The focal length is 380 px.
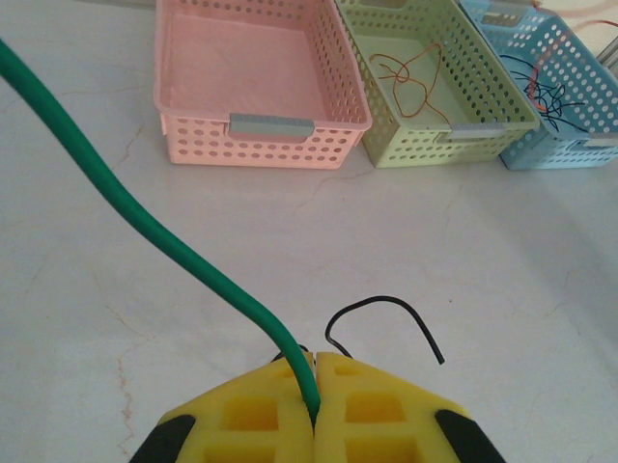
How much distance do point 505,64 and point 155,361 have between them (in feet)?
2.386

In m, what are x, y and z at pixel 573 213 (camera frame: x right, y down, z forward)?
(0.365, -0.024, 0.521)

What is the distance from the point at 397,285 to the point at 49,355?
0.310 m

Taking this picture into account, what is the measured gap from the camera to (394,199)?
452mm

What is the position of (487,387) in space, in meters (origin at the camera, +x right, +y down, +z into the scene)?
(0.170, 0.150, 0.361)

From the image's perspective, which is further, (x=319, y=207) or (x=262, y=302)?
(x=319, y=207)

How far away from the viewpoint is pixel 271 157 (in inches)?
15.96

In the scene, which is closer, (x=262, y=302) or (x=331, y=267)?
(x=262, y=302)

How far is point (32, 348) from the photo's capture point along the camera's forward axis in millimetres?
285

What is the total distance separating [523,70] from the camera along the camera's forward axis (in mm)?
680

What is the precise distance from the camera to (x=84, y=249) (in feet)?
1.090

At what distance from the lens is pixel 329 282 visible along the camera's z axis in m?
0.376

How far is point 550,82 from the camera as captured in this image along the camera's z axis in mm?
659

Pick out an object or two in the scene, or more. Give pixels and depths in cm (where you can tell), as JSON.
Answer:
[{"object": "blue basket", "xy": [579, 145], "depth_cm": 49.7}, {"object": "black cable", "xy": [386, 299]}, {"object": "green cable", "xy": [126, 206]}]

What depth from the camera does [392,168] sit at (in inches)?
18.78

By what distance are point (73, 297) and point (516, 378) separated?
0.414 metres

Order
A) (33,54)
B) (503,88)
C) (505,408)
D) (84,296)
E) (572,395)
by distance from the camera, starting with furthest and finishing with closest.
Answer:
(503,88) > (33,54) > (572,395) > (505,408) > (84,296)

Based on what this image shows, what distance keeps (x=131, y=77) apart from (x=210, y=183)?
0.575 ft
